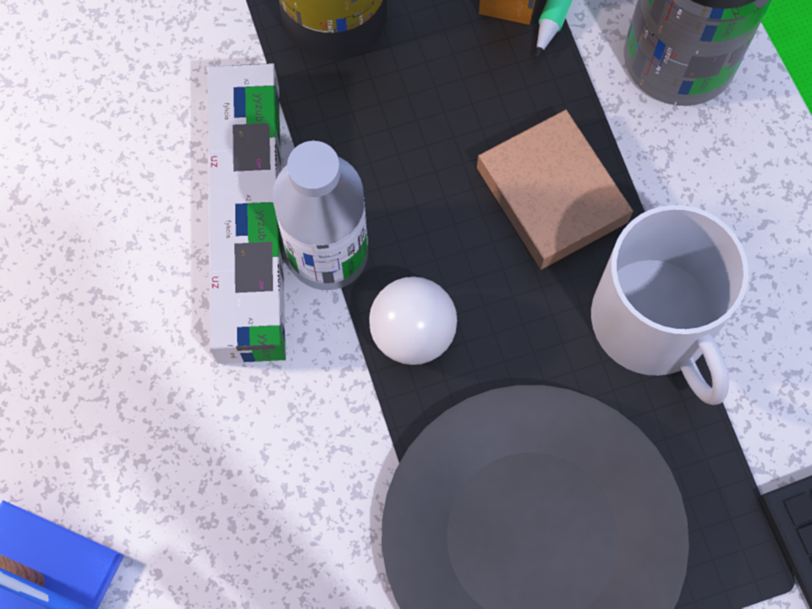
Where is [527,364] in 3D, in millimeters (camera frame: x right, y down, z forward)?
(80, 40, 906)

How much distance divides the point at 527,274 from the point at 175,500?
0.909 feet

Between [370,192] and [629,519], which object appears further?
[370,192]

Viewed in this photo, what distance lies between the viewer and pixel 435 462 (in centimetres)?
87.3

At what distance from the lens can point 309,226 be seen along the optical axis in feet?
2.68

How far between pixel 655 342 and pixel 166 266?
33.3 centimetres

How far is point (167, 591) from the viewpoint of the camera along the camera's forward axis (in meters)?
0.86

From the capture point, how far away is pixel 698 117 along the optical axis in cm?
96.1

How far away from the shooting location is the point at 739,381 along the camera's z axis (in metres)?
0.90

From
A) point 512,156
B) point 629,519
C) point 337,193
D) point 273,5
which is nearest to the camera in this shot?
point 337,193

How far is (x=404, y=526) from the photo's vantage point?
0.86 meters

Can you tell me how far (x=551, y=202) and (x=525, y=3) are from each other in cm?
14.8

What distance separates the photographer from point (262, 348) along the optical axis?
87.5cm

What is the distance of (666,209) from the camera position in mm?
835

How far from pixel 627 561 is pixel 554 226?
22.3cm

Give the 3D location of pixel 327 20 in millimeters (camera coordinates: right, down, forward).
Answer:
(-53, -191, 920)

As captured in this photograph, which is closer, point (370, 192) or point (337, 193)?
point (337, 193)
